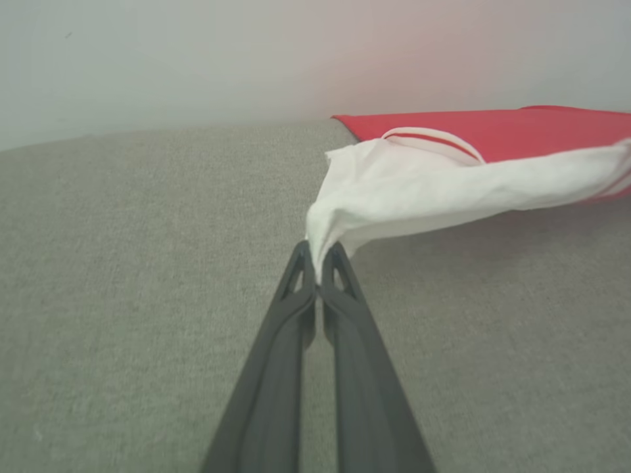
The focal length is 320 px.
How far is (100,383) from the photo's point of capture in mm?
163

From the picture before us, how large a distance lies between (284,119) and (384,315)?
0.399 meters

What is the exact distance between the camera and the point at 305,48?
42.5 centimetres

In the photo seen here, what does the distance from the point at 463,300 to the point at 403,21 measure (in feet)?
1.316

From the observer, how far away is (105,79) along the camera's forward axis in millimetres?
420

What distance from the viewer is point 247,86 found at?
0.455 m

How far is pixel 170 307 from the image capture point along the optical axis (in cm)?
18.9

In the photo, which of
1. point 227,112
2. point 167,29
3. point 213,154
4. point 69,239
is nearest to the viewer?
point 69,239

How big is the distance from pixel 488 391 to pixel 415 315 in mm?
51

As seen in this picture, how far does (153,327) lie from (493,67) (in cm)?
57.5

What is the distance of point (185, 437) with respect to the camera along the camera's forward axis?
0.487ft

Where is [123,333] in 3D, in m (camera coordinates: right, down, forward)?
(-0.103, 0.052, 0.179)

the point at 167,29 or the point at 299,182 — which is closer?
the point at 299,182

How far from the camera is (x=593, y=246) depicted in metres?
0.216

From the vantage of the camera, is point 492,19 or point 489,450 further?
point 492,19

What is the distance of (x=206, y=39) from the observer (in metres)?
0.402

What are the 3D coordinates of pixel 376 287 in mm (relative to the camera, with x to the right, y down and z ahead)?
(37, 31, 195)

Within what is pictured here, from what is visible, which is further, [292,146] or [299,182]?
[292,146]

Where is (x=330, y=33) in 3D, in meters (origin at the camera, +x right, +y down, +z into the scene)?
(0.020, -0.270, 0.416)

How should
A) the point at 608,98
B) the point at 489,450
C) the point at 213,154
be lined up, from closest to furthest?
the point at 489,450 < the point at 213,154 < the point at 608,98

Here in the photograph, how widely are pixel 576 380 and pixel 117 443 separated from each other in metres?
0.227

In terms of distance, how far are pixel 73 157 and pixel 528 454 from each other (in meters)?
0.396

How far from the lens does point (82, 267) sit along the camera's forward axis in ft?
0.684
